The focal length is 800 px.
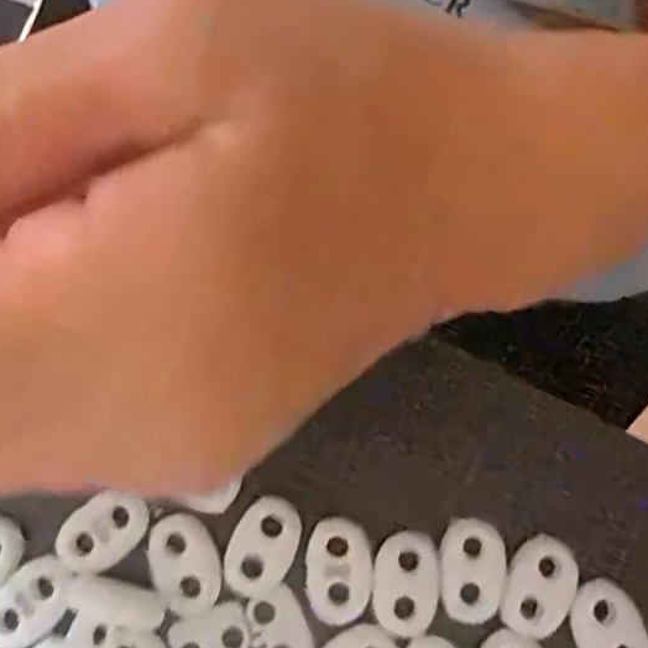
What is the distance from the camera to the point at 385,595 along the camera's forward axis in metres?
0.20

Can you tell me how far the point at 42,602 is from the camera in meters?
0.19

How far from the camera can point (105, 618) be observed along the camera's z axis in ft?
0.63

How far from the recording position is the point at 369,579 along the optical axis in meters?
0.20

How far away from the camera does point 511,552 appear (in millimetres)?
199

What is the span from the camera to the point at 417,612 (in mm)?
196

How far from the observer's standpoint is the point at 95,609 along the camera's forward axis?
19.1cm
